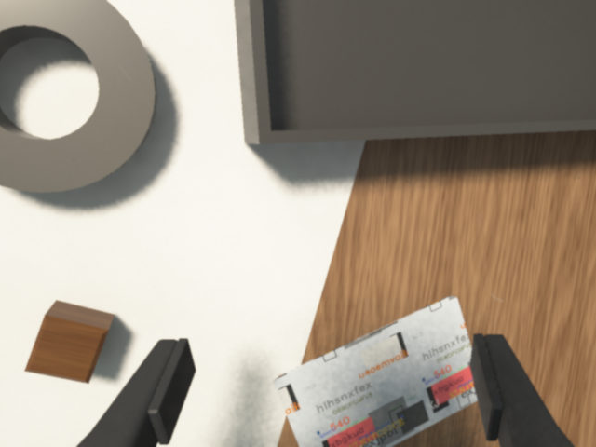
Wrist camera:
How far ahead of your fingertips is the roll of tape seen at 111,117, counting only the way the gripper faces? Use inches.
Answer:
2.3 in
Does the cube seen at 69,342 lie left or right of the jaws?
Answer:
left
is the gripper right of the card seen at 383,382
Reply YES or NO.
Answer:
NO
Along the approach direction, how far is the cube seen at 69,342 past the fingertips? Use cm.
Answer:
2.8 cm
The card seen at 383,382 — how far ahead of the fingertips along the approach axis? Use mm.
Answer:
64 mm
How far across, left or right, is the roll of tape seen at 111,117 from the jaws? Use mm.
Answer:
left 69 mm
